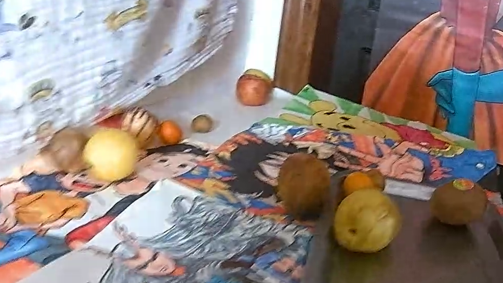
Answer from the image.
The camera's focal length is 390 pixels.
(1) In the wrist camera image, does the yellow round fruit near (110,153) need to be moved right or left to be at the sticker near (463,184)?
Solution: right
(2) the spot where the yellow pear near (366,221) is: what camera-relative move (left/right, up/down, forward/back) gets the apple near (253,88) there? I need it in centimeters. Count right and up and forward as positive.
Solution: [11.9, -21.3, -38.6]
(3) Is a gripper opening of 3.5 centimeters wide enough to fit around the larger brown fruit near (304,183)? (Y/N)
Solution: N
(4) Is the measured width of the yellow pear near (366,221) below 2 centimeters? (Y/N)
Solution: N
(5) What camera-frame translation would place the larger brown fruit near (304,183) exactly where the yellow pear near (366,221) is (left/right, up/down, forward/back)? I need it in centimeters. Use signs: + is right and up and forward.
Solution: [4.5, -3.0, -5.7]
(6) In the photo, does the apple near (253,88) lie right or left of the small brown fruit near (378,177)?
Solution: left
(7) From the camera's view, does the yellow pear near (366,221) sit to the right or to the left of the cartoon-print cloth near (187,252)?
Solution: right
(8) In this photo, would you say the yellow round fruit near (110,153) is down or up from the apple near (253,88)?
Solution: down
